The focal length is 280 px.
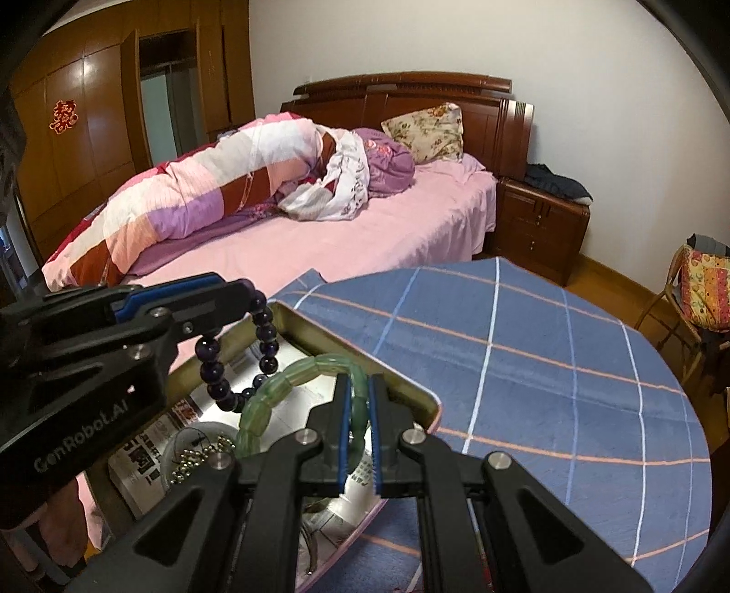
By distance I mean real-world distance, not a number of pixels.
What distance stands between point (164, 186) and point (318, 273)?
1.933 ft

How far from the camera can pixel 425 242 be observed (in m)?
0.761

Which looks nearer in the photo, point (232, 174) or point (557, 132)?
point (232, 174)

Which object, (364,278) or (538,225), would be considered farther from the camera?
(538,225)

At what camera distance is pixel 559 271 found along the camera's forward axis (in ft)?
4.031

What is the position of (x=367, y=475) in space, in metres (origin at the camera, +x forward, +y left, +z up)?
(0.156, -0.008, -0.103)

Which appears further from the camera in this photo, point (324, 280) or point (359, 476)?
point (324, 280)

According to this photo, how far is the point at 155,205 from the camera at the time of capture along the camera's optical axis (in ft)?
1.978

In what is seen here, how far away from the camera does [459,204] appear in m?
0.952

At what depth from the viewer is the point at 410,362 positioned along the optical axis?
0.223 meters

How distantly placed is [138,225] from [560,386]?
0.921 meters

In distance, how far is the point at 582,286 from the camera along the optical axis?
1.261 meters

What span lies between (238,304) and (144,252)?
770mm

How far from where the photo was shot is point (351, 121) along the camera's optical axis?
1650mm

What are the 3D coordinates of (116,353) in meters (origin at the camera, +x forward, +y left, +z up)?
(0.053, 0.063, -0.011)

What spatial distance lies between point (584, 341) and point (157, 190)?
39.37 inches

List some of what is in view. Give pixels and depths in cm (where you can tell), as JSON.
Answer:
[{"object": "purple bead bracelet", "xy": [256, 347]}, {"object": "metal tray", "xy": [413, 388], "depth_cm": 15.9}, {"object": "tin", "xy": [320, 340], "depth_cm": 20.5}]

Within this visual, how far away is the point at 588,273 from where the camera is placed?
1356 mm
